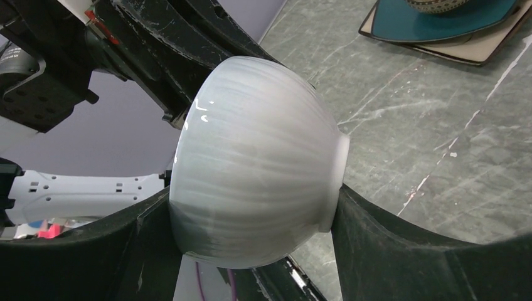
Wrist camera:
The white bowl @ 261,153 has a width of 2.8 inches.
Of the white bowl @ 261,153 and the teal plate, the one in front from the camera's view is the white bowl.
